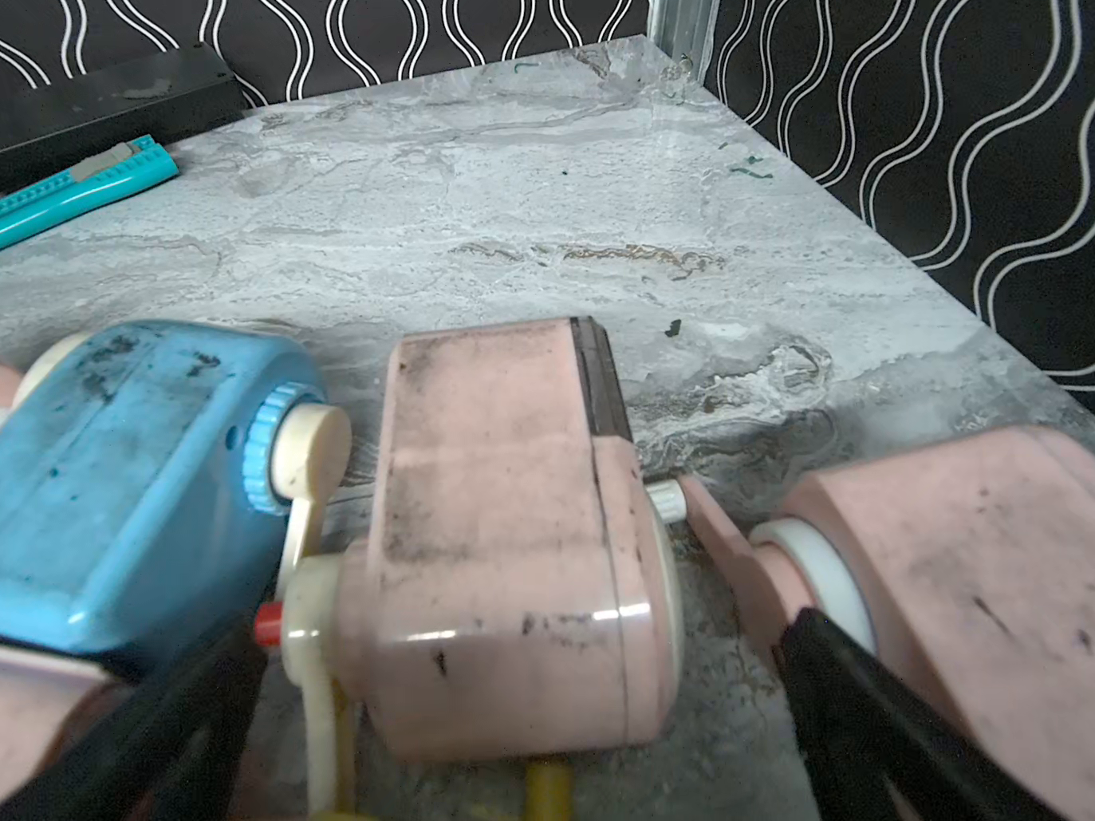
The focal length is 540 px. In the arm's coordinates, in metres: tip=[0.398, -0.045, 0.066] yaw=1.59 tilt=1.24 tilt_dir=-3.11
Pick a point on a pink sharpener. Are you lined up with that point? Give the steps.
Pink sharpener: pixel (496, 491)
Spot straight below the gripper: (534, 648)
Offset right in the image ≈ -0.007 m
Offset up in the image ≈ 0.026 m
Image right, in the arm's axes = (cos(yaw), sin(yaw)) = (cos(1.59), sin(1.59)) = (-0.019, 1.000)
Image up, in the arm's axes = (-sin(yaw), cos(yaw)) = (-1.000, -0.019)
Move = offset right * image right + offset up * image up = -0.007 * (-0.019, 1.000) + 0.026 * (-1.000, -0.019) = (-0.026, -0.007) m
Target = tip + move = (0.398, -0.045) + (-0.026, -0.007) = (0.372, -0.052) m
Distance to move = sqrt((-0.026)^2 + (-0.007)^2) = 0.027 m
Lined up (within 0.02 m)? 0.027 >= 0.02, so no
